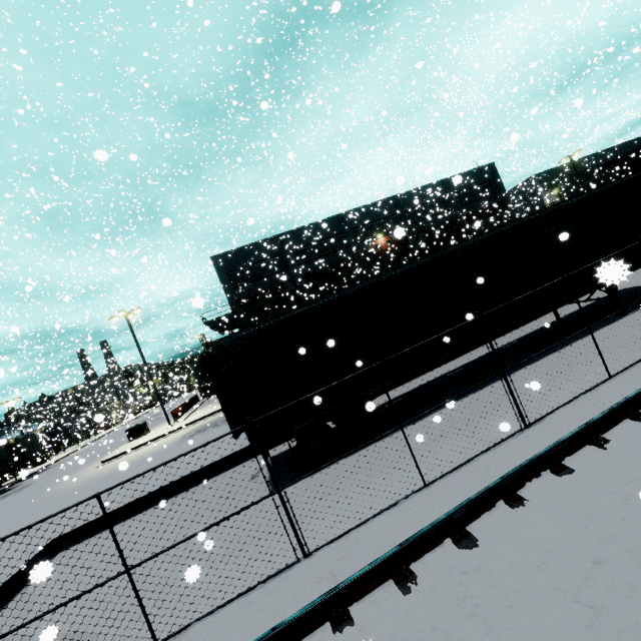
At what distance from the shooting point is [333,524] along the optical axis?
5074 mm

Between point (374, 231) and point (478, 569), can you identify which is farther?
point (374, 231)

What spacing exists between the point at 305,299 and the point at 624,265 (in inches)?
1455

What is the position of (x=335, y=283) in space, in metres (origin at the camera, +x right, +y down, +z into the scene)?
(1.77, -4.46, 39.12)

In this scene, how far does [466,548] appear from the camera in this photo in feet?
11.4

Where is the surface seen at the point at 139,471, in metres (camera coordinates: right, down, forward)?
(-8.79, 7.33, 15.59)

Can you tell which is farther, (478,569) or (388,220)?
(388,220)

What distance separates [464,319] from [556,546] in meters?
6.57

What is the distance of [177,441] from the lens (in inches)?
771

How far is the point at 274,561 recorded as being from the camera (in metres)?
4.79

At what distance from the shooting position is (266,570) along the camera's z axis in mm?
4672

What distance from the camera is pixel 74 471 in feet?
83.8

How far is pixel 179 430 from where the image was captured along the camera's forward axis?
2344 cm

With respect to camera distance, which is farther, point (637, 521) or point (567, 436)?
point (567, 436)

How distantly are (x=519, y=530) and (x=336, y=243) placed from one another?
38.2 meters

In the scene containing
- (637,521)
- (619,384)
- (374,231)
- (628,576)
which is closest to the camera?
(628,576)

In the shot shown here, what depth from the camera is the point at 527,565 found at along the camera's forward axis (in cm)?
304

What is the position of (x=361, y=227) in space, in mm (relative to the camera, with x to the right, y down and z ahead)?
(5126, -11707, 40500)

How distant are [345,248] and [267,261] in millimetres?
9663

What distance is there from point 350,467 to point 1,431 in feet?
262

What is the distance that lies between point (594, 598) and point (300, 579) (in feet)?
9.98

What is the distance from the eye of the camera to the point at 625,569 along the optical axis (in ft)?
8.71

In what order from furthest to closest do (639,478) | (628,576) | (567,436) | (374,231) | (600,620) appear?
(374,231) → (567,436) → (639,478) → (628,576) → (600,620)
